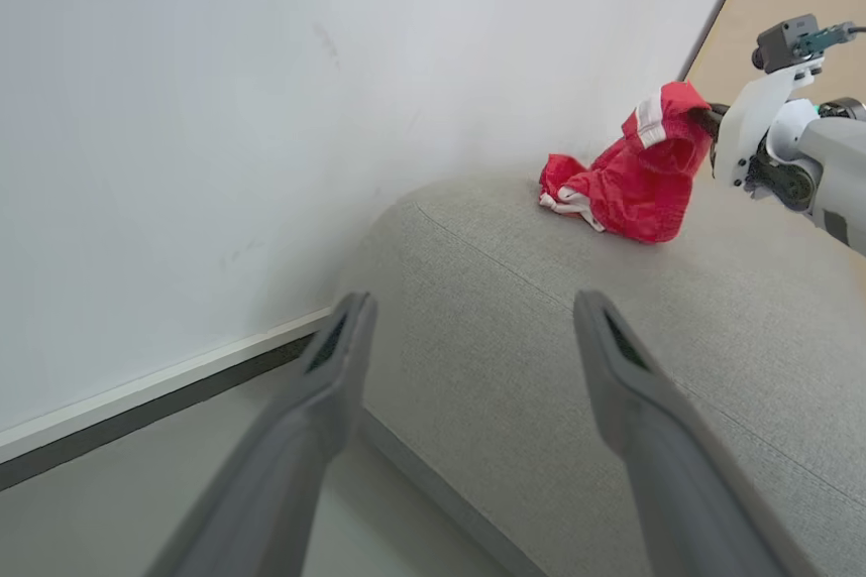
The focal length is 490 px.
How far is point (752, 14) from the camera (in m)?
1.389
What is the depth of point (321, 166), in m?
0.563
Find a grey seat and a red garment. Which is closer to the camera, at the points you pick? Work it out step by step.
Grey seat: at (529, 393), depth ≈ 42.1 cm
Red garment: at (633, 181), depth ≈ 47.4 cm
Depths: 42.1 < 47.4
Closer: grey seat
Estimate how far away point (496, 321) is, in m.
0.435
